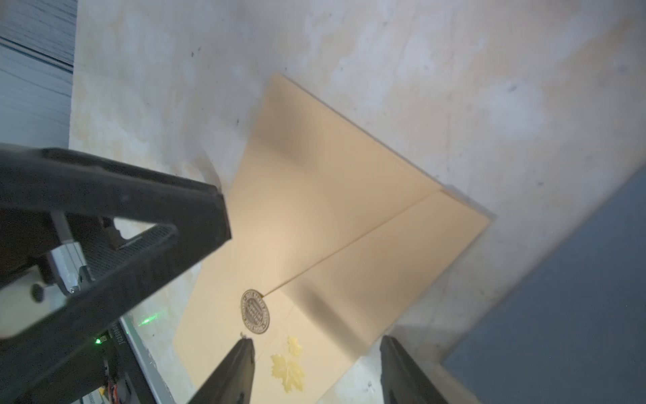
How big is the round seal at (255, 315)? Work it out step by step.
Real size ≈ 2.6 cm
Edges: (250, 289), (259, 334)
Size in pixels = √((259 - 250)² + (334 - 289)²) = 46 px
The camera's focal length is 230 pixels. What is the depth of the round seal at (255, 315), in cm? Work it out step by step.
Depth = focal length · real size / size in pixels = 230 · 2.6 / 46 = 13.0 cm
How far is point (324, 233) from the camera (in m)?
0.10
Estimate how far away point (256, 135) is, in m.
0.12
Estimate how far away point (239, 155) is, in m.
0.13
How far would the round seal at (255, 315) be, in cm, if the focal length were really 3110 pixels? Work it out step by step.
Depth = focal length · real size / size in pixels = 3110 · 2.6 / 46 = 175.8 cm
